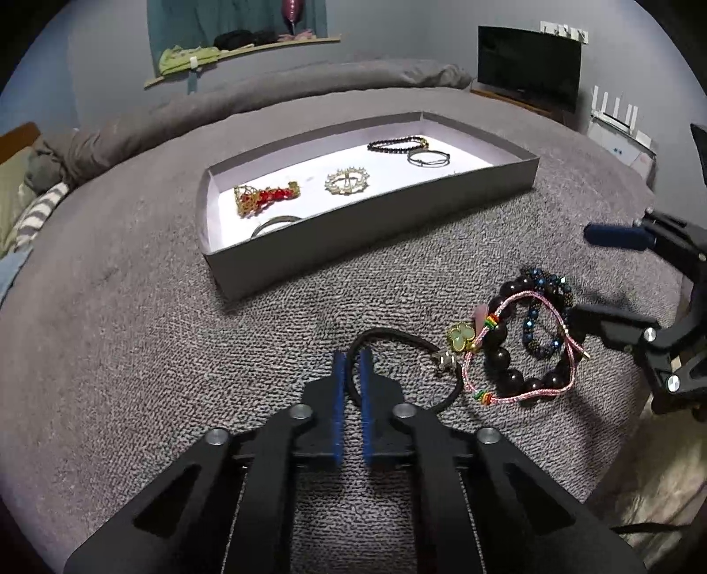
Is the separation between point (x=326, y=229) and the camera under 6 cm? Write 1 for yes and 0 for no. 0
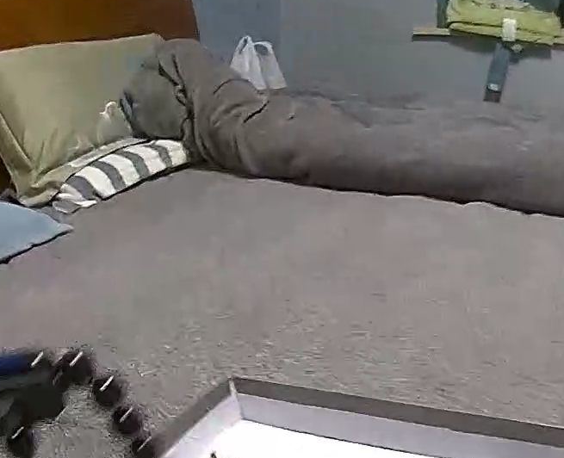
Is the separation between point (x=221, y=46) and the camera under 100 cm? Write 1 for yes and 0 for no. 0
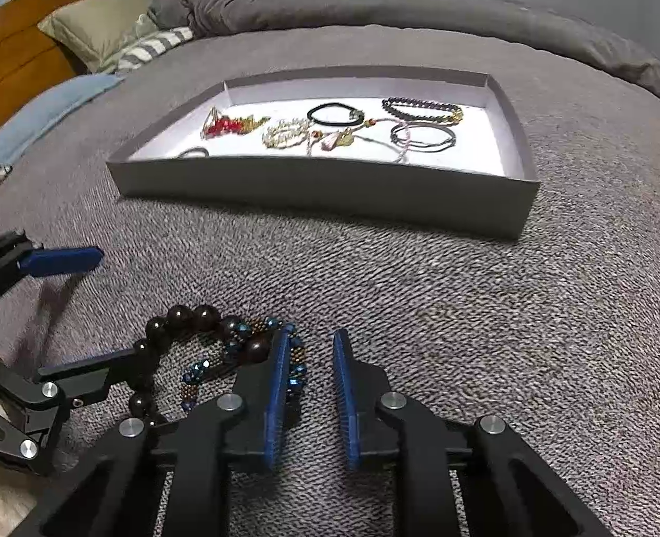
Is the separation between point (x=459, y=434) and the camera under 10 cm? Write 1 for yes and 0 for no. 1
